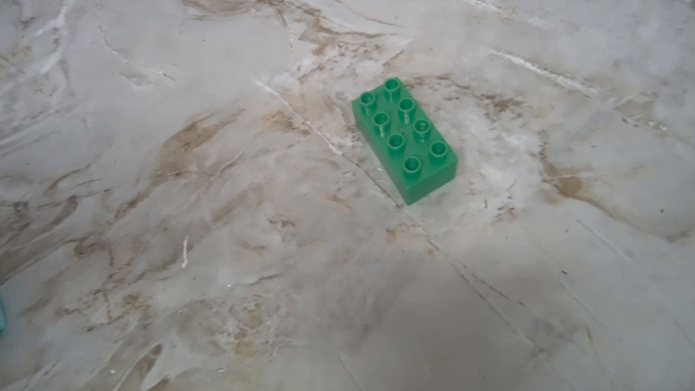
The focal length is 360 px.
The object referred to as the green eight-stud brick is roughly 67 millimeters long.
From the image, the width of the green eight-stud brick is estimated at 34 millimeters.
From the viewpoint of this photo, the green eight-stud brick is 188 millimeters away.
